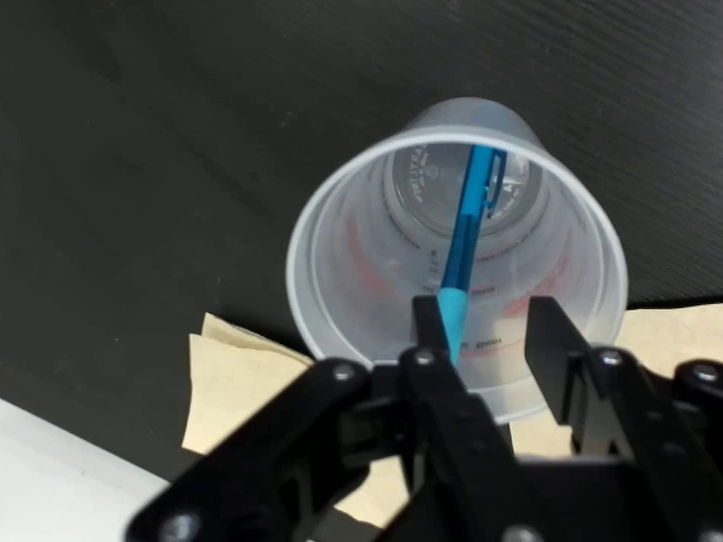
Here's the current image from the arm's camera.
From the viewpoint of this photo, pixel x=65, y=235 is 31.8 cm away.
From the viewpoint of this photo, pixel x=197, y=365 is 33.5 cm away.
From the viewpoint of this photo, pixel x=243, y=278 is 30.8 cm away.
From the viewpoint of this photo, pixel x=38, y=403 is 38.5 cm away.
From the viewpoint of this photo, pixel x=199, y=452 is 37.1 cm away.
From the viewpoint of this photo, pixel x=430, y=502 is 8.6 cm away.
